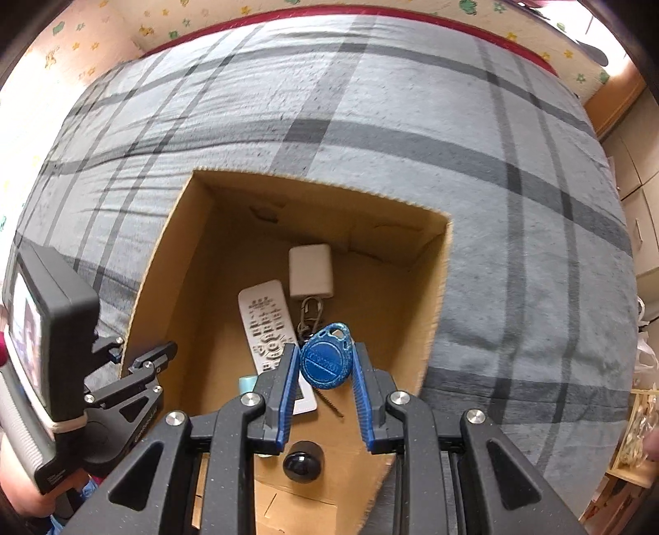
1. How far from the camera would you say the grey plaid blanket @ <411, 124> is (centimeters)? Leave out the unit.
30.2
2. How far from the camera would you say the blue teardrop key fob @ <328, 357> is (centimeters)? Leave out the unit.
11.5
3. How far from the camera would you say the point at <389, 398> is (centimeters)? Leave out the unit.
7.8
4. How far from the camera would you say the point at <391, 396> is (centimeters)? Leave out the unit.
7.9
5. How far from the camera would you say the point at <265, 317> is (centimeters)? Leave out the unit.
24.1
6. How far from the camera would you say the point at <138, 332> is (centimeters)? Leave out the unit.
16.6
